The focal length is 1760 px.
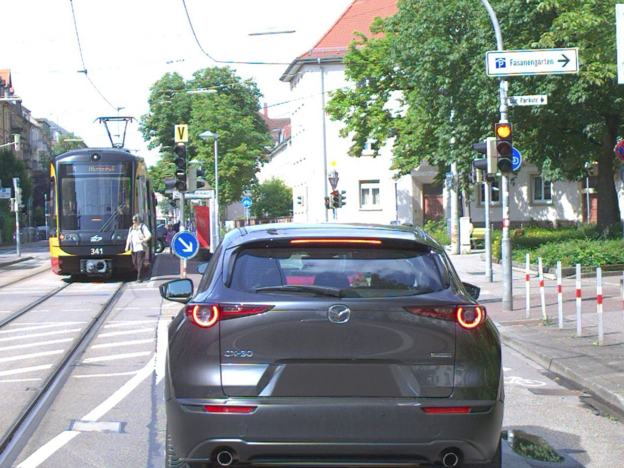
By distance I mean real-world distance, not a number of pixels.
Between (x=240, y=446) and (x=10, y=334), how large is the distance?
1579 centimetres

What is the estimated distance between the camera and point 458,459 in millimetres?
8908

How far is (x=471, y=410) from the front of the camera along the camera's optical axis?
8767mm

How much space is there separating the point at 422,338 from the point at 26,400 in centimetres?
698

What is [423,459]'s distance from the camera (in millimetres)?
8733

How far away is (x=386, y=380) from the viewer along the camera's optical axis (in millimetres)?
8811

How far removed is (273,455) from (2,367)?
1032 cm

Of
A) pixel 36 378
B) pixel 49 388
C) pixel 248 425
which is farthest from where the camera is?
pixel 36 378

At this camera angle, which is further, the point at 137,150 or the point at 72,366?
the point at 137,150

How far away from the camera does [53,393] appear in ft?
50.9

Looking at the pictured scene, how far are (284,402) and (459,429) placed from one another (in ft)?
2.90

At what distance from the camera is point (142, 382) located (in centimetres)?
1675

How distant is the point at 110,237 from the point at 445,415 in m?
36.5

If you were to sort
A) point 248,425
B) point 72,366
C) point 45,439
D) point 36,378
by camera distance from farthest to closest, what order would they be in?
point 72,366 → point 36,378 → point 45,439 → point 248,425

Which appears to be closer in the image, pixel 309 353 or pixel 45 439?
pixel 309 353

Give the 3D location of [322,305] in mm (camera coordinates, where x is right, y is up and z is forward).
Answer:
(54, -354, 8766)

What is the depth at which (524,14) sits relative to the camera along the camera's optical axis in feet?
151

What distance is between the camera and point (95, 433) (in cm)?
1286

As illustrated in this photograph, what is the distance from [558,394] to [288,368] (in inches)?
316

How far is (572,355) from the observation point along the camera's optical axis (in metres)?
19.6

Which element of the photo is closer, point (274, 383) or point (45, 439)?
point (274, 383)

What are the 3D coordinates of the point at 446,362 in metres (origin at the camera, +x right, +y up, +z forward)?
(0.67, -0.64, 8.80)

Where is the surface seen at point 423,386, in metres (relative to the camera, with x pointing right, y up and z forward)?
(0.55, -0.75, 8.73)
